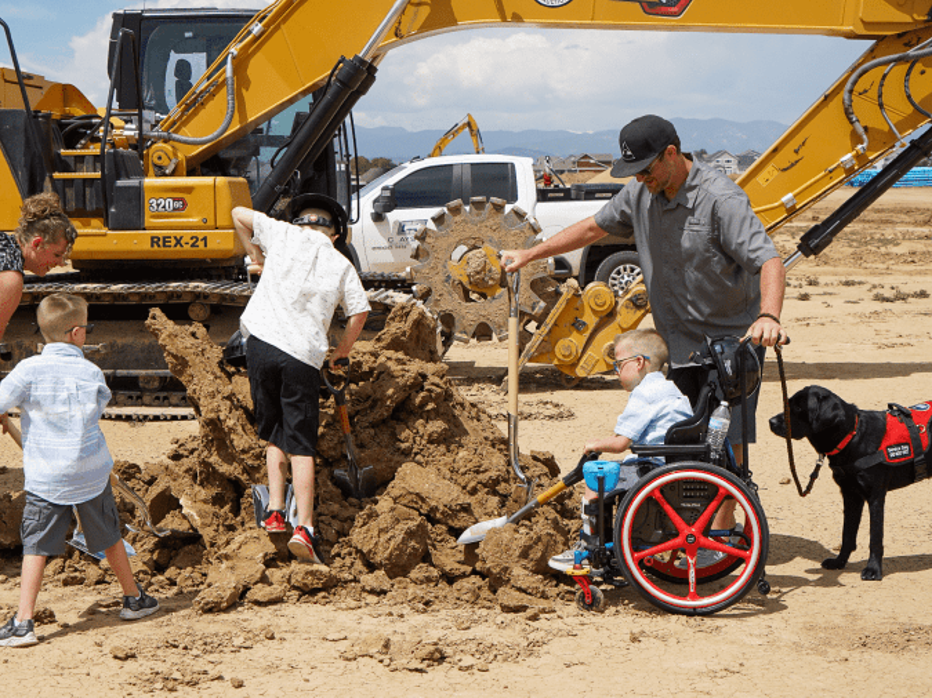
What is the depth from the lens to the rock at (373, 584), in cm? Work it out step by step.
Opposite edges: (359, 582), (391, 583)
Real span across the view ≈ 14.0 cm
Span in pixels = √((391 - 359)² + (583 - 582)²) = 32 px
Focal length ≈ 1070 px
Depth = focal length × real span / span in pixels = 1070 × 14.0 / 32 = 468.1 cm
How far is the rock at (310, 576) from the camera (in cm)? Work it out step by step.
Opposite edges: (289, 577), (337, 579)
Real span across the view ≈ 20.7 cm
Span in pixels = √((337 - 289)² + (579 - 577)²) = 48 px
Depth = focal length × real span / span in pixels = 1070 × 20.7 / 48 = 461.4 cm
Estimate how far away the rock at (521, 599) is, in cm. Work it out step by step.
Opposite edges: (500, 588), (544, 605)
Real span across the view ≈ 19.8 cm
Span in pixels = √((544 - 500)² + (605 - 588)²) = 47 px
Depth = focal length × real span / span in pixels = 1070 × 19.8 / 47 = 450.8 cm
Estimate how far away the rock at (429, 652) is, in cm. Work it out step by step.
Opposite edges: (413, 652), (445, 654)
Real span across the view ≈ 12.2 cm
Span in pixels = √((445 - 413)² + (654 - 652)²) = 32 px
Depth = focal length × real span / span in pixels = 1070 × 12.2 / 32 = 407.9 cm
